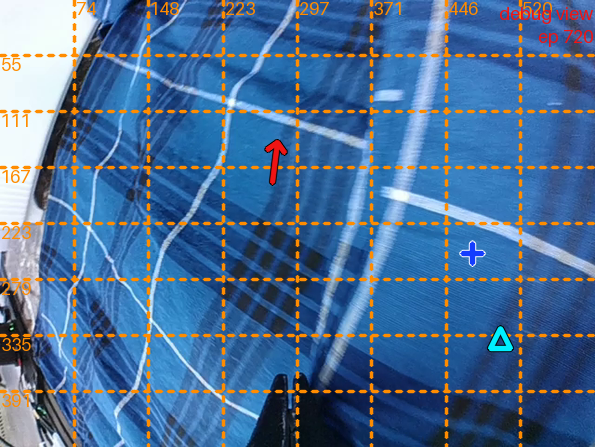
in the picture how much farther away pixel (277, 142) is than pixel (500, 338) 60 mm
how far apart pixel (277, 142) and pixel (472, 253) 88 mm
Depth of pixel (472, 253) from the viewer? 80 mm
